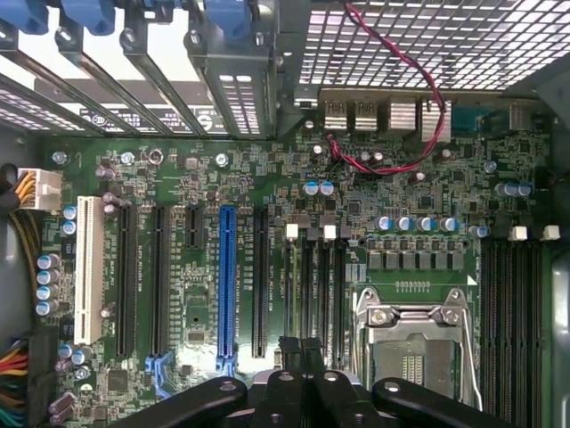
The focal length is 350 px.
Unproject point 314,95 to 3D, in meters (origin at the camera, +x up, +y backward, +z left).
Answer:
(0.068, -0.196, -0.017)

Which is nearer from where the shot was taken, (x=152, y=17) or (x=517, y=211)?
(x=152, y=17)

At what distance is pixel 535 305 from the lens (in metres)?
0.225

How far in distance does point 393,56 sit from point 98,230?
189 millimetres

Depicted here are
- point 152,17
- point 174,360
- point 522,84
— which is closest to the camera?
point 152,17

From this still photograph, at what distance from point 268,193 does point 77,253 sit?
0.119 m

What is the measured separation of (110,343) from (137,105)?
148mm

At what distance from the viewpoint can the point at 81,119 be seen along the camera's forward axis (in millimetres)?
189

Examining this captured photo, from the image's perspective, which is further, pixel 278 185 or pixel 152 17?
pixel 278 185

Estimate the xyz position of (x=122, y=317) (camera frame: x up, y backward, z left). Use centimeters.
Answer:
(-6.2, -21.6, 10.0)

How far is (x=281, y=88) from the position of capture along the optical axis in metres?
0.190

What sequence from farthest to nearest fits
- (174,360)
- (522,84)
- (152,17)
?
1. (174,360)
2. (522,84)
3. (152,17)

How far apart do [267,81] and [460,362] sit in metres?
0.207

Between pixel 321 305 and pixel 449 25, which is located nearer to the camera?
pixel 449 25

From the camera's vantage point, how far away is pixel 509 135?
21.6 cm

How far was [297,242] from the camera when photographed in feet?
0.726

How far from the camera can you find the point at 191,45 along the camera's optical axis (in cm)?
11.4

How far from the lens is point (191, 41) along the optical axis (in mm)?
113

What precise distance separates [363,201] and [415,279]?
0.060 m

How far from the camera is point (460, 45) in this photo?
0.471 feet

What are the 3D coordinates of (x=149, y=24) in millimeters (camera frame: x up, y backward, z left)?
(63, -113, 44)

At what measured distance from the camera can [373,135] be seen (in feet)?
0.730

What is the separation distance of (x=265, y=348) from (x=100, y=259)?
116 mm
